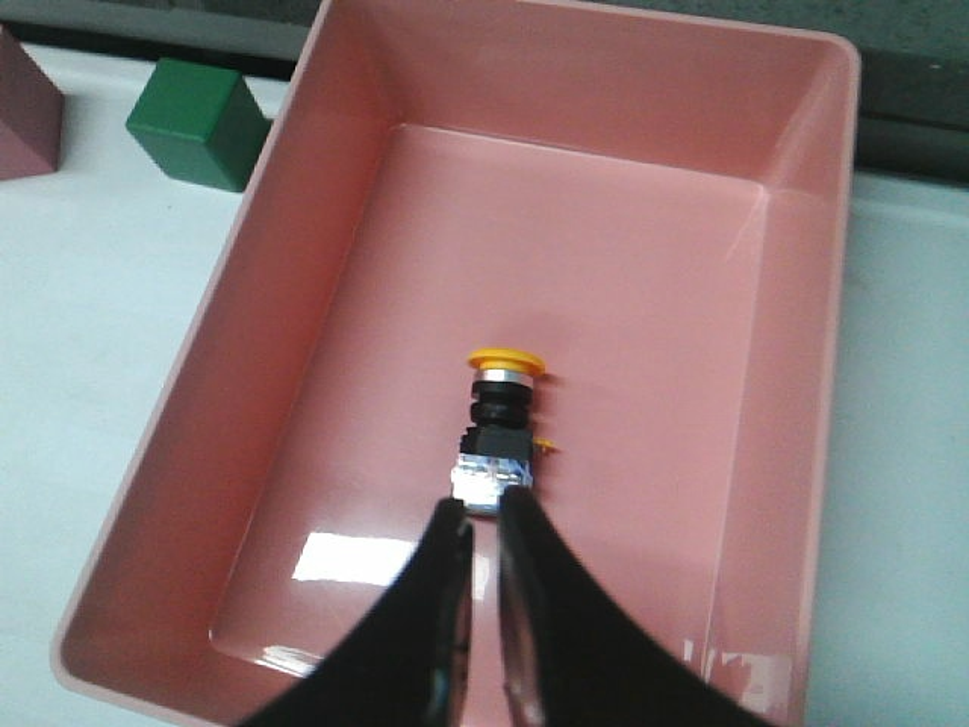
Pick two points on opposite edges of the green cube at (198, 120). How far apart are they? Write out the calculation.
Actual span: about 6.7 cm
Edges: (179, 179), (216, 68)
Apparent span = sqrt((216 - 179)^2 + (179 - 68)^2) = 117 px
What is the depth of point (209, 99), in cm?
38.3
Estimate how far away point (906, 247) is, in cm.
39.5
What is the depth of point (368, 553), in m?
0.344
